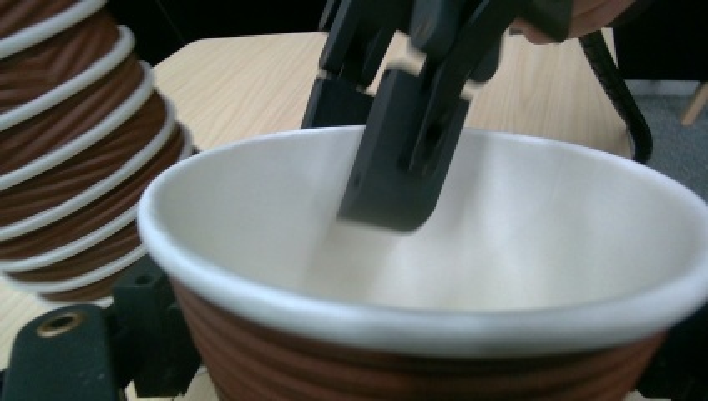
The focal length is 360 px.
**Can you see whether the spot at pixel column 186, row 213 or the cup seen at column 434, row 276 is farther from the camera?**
The farther one is the cup seen at column 434, row 276.

